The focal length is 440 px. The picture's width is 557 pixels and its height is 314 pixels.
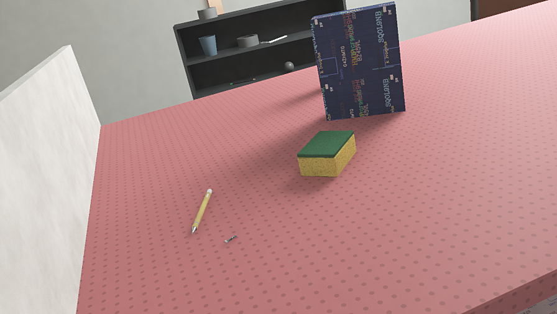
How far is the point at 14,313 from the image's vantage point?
35.3 centimetres

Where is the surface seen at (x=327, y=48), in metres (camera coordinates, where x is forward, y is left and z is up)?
(0.877, -0.098, 0.214)

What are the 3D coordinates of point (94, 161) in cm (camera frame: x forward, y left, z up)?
(99.0, 41.1, -1.0)

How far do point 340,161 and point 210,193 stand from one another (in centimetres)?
21.6

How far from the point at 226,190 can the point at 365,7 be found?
1.478 feet

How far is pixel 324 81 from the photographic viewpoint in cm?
90.5

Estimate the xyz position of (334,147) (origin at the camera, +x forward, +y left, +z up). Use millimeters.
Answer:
(695, -88, 14)

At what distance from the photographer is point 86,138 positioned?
0.983 m

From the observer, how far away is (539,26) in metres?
1.340

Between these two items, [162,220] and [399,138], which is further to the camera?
[399,138]

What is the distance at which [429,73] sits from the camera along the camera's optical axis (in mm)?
1116

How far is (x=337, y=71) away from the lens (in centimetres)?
89.1

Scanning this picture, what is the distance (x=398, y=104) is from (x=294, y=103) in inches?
11.89

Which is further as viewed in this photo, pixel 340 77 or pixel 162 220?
pixel 340 77

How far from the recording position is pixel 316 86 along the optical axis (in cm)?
121.9

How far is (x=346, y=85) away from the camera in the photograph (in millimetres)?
900

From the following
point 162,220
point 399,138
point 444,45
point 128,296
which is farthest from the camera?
point 444,45

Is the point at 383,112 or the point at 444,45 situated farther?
the point at 444,45

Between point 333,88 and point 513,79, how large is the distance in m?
0.390

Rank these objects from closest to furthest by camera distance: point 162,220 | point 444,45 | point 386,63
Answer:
point 162,220, point 386,63, point 444,45

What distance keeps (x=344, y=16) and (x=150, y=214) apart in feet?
1.665

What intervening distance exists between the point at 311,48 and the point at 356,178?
195.3 centimetres

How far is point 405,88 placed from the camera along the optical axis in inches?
41.08
